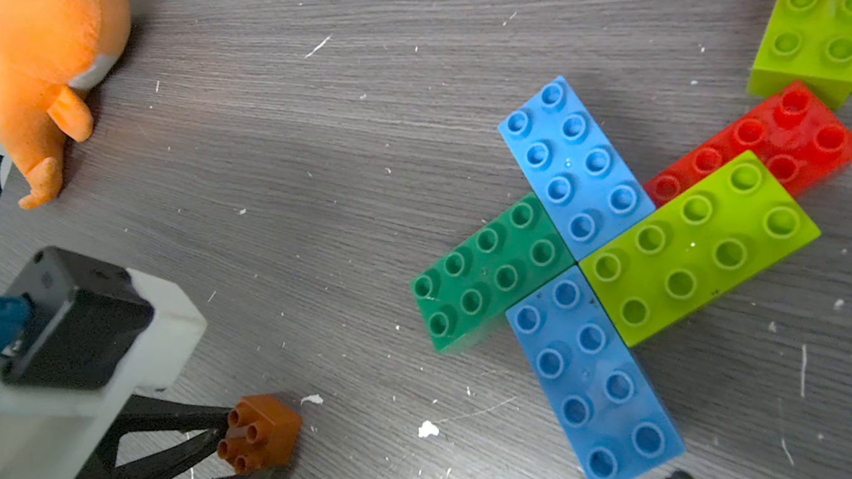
(1) Would a line sliding down from the top of the photo reach the blue brick seen at (617, 425) before the lime brick seen at (737, 222)?
Solution: No.
(2) If you push the lime brick seen at (737, 222) toward the centre of the photo, on which side of it are you, left or right?
Solution: Right.
(3) Suppose the wrist-camera picture is spun 180 degrees. Of the blue brick seen at (617, 425) or the lime brick seen at (737, 222), which ends up closer to the image's top?
Solution: The blue brick.
